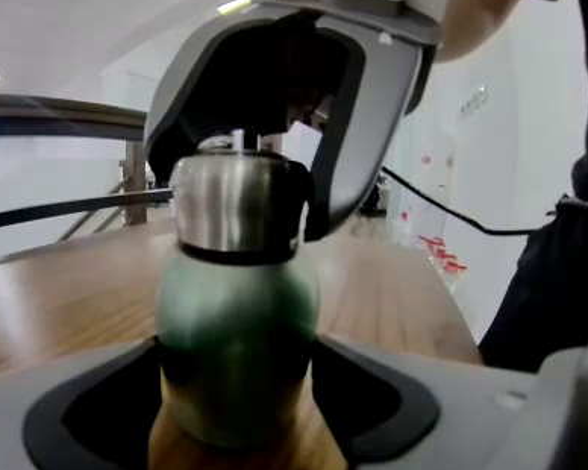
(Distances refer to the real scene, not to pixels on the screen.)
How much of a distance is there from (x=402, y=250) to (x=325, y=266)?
7.54 inches

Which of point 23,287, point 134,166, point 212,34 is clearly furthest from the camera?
point 134,166

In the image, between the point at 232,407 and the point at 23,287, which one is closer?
the point at 232,407

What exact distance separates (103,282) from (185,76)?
23.7cm

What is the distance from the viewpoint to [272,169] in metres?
0.080

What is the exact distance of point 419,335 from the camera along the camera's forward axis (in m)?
0.194

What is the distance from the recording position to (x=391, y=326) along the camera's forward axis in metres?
0.205

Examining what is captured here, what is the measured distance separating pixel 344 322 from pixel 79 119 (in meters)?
0.583

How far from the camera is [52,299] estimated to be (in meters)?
0.138

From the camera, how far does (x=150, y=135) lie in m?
0.072

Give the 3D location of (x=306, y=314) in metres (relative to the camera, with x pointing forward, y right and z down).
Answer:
(0.101, 0.007, 0.036)

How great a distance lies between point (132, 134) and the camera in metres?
0.443

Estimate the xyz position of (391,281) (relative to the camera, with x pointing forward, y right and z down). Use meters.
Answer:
(0.302, 0.131, 0.060)

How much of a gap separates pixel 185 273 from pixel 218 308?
0.63 inches

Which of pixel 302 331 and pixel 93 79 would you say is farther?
pixel 93 79

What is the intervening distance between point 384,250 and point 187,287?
1.354ft

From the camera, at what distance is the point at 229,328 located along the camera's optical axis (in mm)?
74

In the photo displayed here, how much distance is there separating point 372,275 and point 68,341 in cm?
34.3

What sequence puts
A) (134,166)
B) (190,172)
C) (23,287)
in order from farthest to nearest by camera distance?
(134,166), (23,287), (190,172)

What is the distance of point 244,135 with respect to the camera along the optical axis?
81 millimetres

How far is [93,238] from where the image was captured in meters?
0.312

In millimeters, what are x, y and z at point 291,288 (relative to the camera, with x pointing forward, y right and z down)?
(94, -1, 22)

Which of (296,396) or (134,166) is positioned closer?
(296,396)
